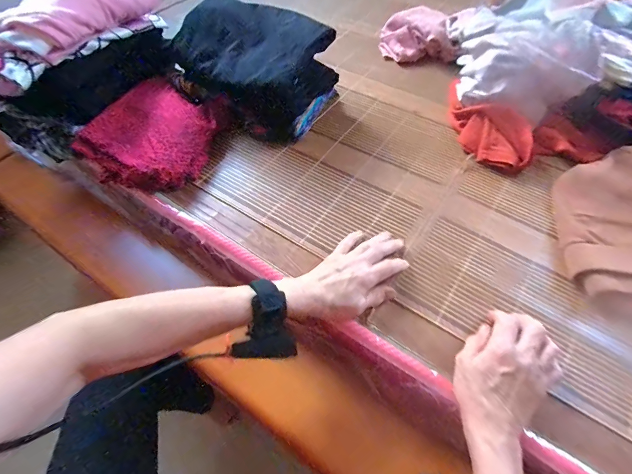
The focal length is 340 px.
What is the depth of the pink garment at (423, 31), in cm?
72.4
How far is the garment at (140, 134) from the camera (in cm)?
51.8
